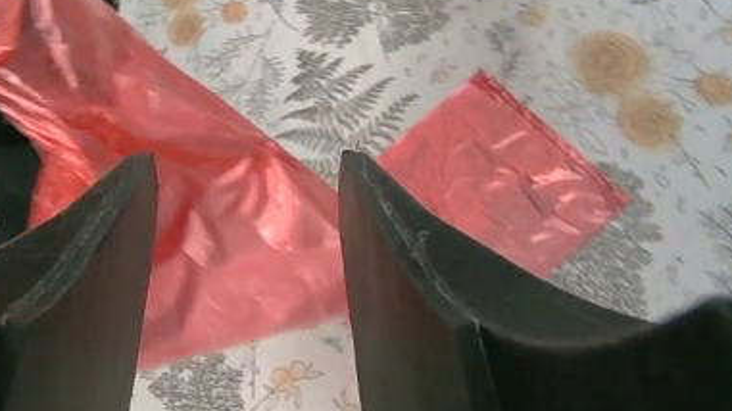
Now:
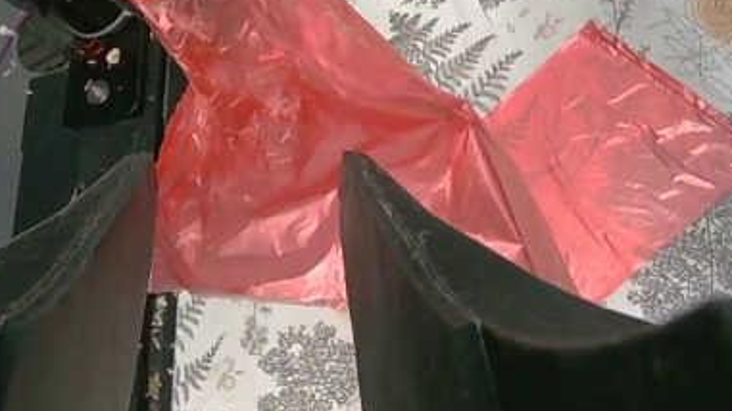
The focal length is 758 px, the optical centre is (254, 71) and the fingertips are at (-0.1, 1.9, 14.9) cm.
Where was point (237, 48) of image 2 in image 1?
[59, 111]
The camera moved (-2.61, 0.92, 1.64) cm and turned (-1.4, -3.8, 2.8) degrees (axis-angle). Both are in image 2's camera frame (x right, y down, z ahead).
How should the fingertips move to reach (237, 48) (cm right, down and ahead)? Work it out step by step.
Same point in image 1: (59, 111)
Lens distortion: small
Without the rotation = (59, 111) rotated by (1.4, 3.8, -2.8) degrees = (114, 100)
Disparity in x = 114 - 237 = -123 px
Pixels from centre = 114 - 254 = -140 px
Depth = (focal length * move right - pixels from centre * move ahead) / disparity = (758 * (-2.61) - (-140) * 1.64) / (-123) = (-1978.38 - (-229.6)) / (-123) = -1748.78 / (-123) = 14.2 cm
Right of the camera = (x - centre x) * depth / focal length = (237 - 254) * 14.2 / 758 = -0.3 cm
Down from the camera = (y - centre y) * depth / focal length = (48 - 71) * 14.2 / 758 = -0.4 cm
Offset = (right, down, depth) - fingertips = (-0.3, -0.4, 14.2) - (-0.1, 1.9, 14.9) = (-0.2, -2.3, -0.7) cm
Is that point where the fingertips would close? no
